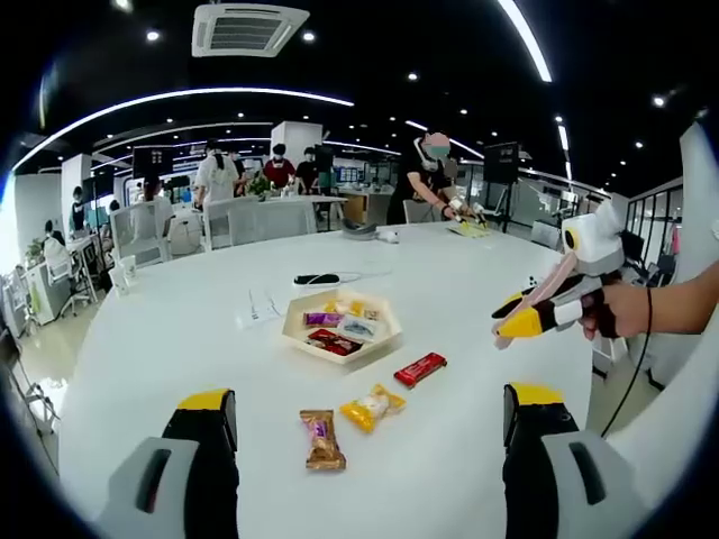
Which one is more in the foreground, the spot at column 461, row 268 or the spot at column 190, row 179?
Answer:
the spot at column 461, row 268
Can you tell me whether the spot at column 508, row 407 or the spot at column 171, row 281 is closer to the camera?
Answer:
the spot at column 508, row 407
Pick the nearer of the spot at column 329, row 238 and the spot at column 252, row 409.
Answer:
the spot at column 252, row 409
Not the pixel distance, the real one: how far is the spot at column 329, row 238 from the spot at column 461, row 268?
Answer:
about 23.4 inches
